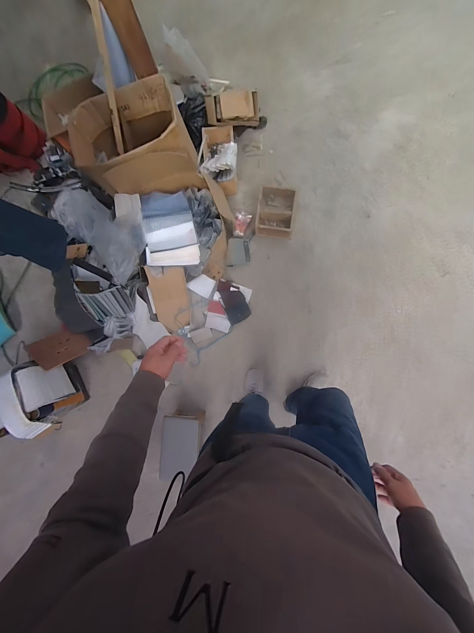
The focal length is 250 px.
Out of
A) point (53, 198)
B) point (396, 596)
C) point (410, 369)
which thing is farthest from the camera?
point (53, 198)

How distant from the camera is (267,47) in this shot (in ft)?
5.346

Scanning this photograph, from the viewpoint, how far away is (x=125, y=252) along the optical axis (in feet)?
4.008

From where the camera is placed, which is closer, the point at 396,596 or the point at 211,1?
the point at 396,596

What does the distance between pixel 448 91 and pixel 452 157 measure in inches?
19.25

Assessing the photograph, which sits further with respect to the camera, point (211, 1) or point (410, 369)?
point (211, 1)

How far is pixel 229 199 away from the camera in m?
1.524

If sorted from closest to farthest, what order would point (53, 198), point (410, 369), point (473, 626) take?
point (473, 626)
point (410, 369)
point (53, 198)

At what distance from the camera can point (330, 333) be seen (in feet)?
4.617

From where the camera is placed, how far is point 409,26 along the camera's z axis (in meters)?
1.568

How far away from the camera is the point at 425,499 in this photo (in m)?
1.202

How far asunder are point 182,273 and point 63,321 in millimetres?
697

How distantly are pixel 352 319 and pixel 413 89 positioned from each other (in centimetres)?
147.3

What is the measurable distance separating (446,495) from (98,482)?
155.6 centimetres

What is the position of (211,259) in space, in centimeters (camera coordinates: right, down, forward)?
(-14.7, -33.3, 148.6)

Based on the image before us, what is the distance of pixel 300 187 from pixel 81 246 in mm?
1296

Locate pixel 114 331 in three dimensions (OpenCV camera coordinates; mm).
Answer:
(-668, 81, 1390)

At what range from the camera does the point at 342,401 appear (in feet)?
2.550

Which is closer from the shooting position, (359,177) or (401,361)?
(401,361)

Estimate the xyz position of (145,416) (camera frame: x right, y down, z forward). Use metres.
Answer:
(-0.178, 0.194, 0.496)

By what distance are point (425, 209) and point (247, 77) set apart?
54.38 inches

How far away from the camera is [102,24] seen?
97.1cm

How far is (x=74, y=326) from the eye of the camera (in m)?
1.407
